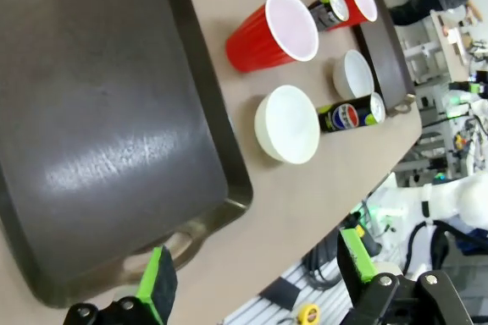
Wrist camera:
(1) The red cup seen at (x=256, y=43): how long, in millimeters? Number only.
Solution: 121
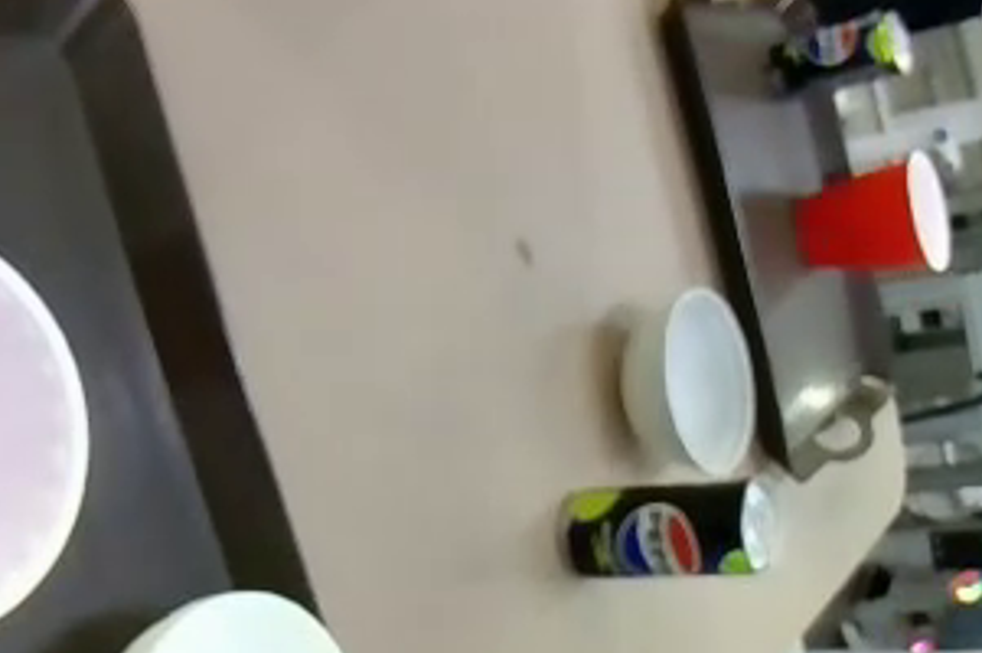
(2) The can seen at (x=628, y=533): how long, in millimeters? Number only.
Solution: 117
